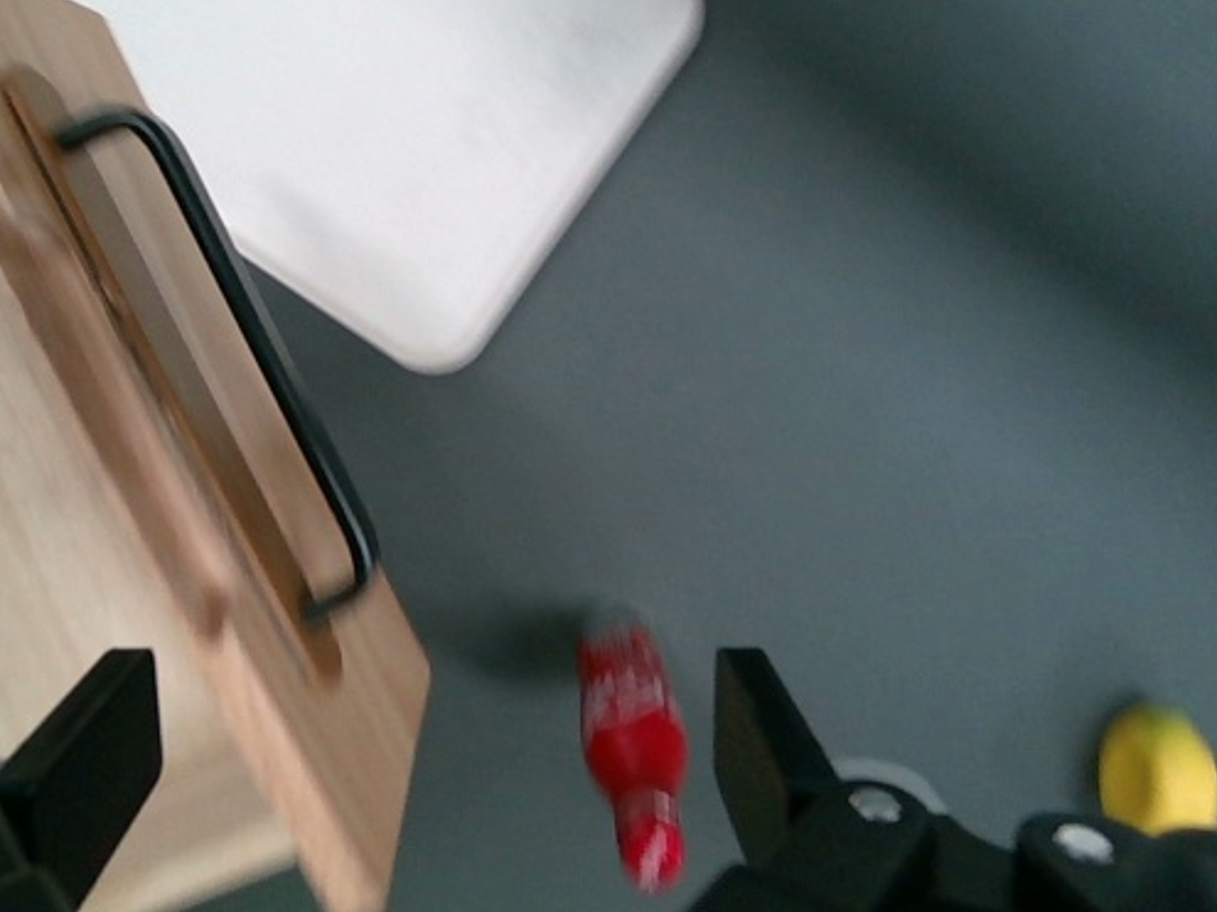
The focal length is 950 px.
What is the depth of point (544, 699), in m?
0.589
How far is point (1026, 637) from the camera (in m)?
0.569
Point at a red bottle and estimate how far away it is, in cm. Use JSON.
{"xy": [635, 770], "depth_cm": 43.6}
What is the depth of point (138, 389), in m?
0.235
